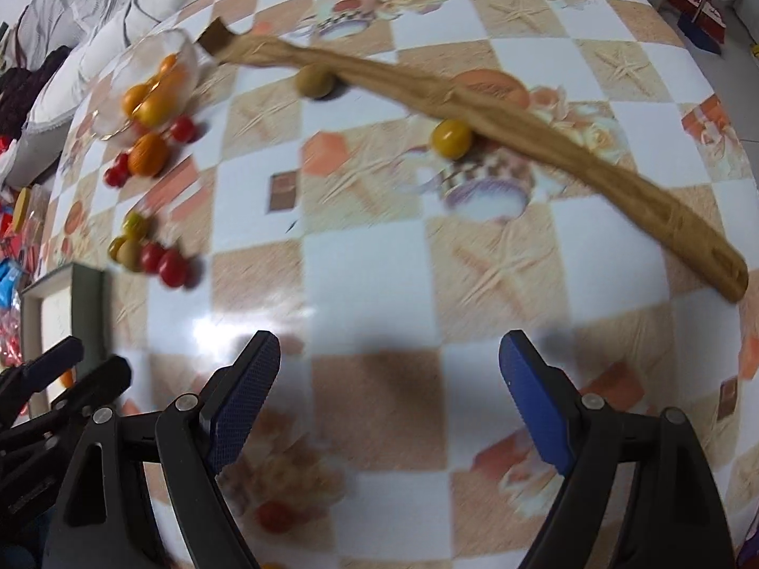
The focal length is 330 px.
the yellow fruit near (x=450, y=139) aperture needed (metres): 0.021
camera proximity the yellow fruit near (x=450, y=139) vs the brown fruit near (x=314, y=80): yellow fruit
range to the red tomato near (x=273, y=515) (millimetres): 137
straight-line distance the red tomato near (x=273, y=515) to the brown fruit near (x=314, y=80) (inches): 10.5
